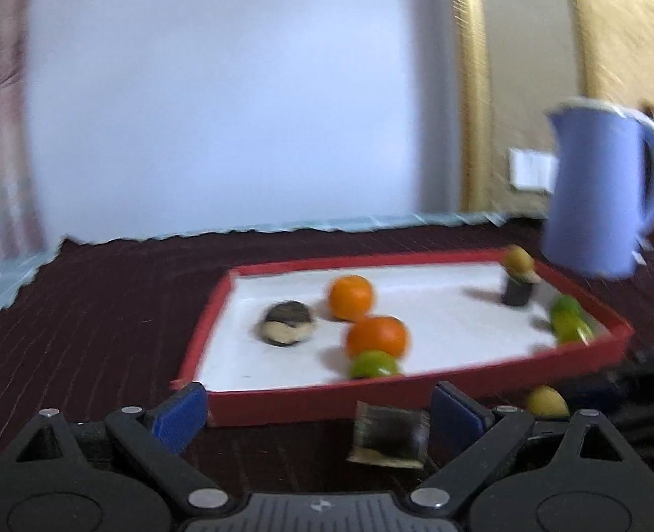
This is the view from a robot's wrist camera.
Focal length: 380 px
What's the camera's distance to pixel (264,428) in centimeters? Round it. Leave out the unit.
Answer:
20
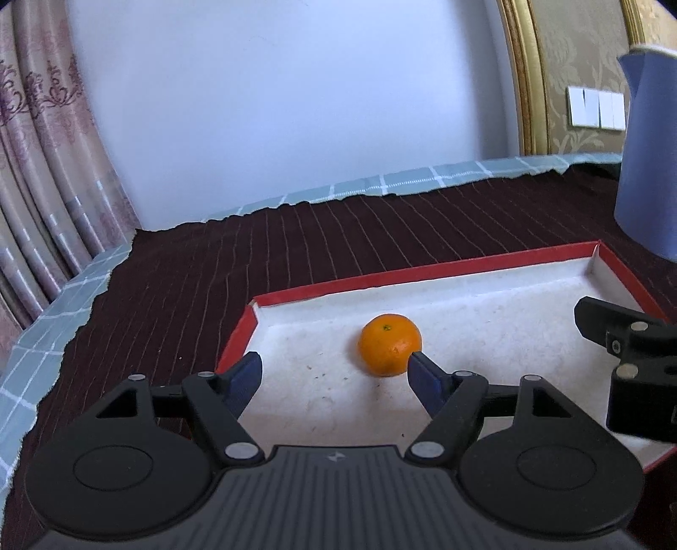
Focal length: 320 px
What's the camera's distance to pixel (504,116) in centimeters? Round it. Leave out the unit.
Answer:
61
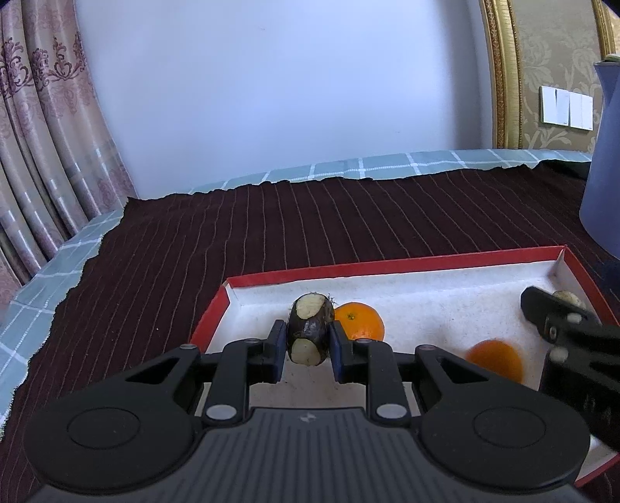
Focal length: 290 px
What's the camera's distance to pixel (282,231) in centimeters? Round it. Leave out the unit.
Answer:
35
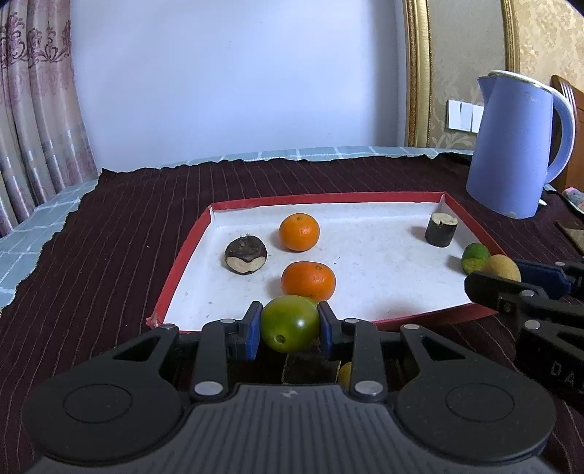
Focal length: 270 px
What's the camera's distance to pixel (472,147) in centimeters? Round it. Leave out the unit.
Answer:
68
